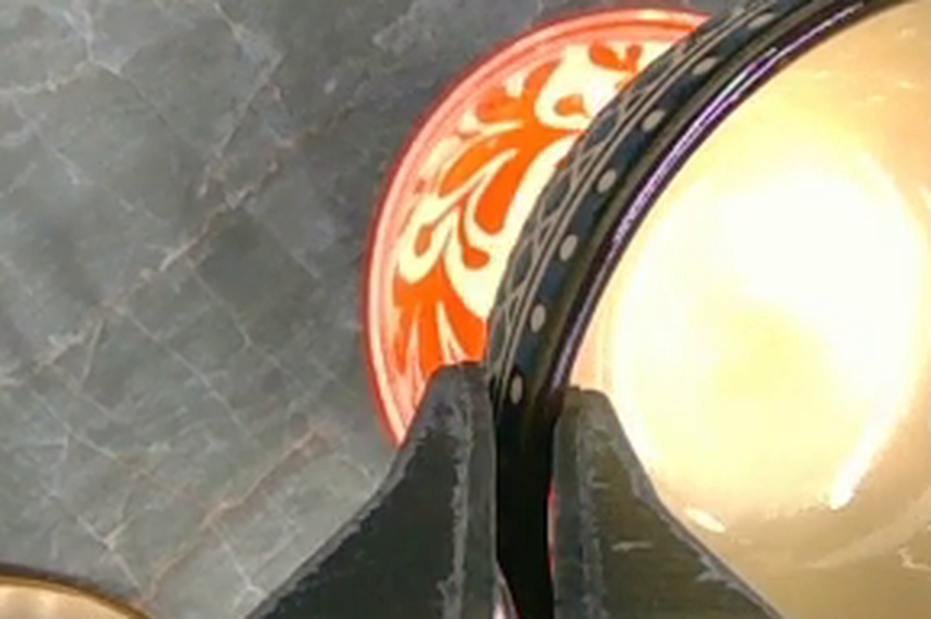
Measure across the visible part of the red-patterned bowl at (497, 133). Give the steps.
Actual size ~ 8.0 cm
Edges: (368, 363), (602, 12)
Apparent size = sqrt((602 - 368)**2 + (363 - 12)**2) = 422 px
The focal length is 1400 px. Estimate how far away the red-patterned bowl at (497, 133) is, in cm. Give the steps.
Depth = focal length * actual size / apparent size = 1400 * 8.0 / 422 = 26.5 cm
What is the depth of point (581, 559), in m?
0.097
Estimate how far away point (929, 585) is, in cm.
19.0
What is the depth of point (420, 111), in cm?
31.1
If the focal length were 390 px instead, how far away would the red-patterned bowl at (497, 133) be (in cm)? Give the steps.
Depth = focal length * actual size / apparent size = 390 * 8.0 / 422 = 7.4 cm
